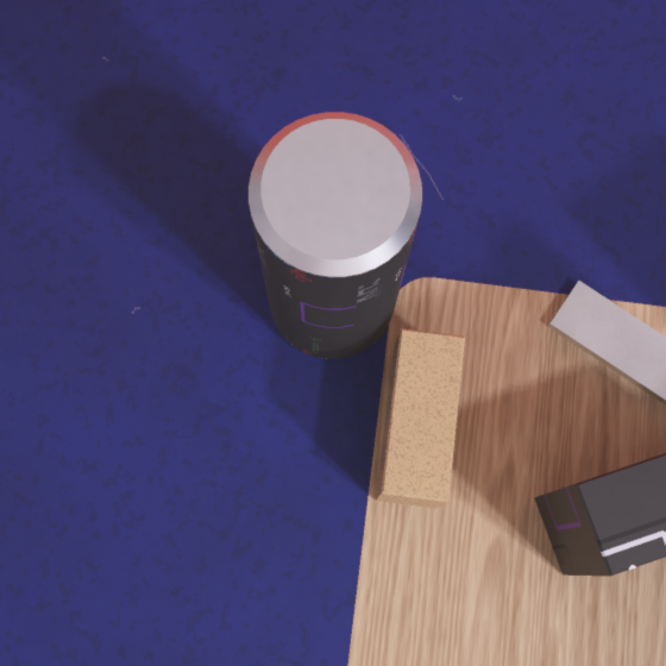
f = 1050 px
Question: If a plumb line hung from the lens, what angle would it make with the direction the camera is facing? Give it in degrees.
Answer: 13

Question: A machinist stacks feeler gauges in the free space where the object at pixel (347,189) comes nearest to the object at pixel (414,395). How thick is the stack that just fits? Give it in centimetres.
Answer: 0.7

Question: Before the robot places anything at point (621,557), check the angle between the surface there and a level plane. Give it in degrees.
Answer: 0

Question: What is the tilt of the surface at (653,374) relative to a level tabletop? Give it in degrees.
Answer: 0

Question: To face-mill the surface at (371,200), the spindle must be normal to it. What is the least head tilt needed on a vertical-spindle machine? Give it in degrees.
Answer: 0

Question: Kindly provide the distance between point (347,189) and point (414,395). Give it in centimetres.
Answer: 10.6

